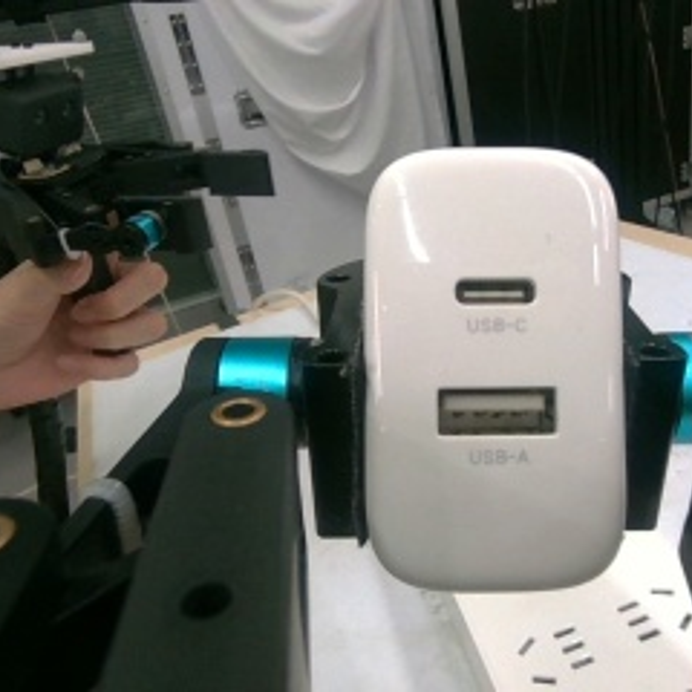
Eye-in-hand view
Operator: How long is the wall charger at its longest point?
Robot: I'd put the wall charger at 6.0cm.
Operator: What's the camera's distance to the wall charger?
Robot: 8.5cm.
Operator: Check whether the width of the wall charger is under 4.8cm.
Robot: Yes
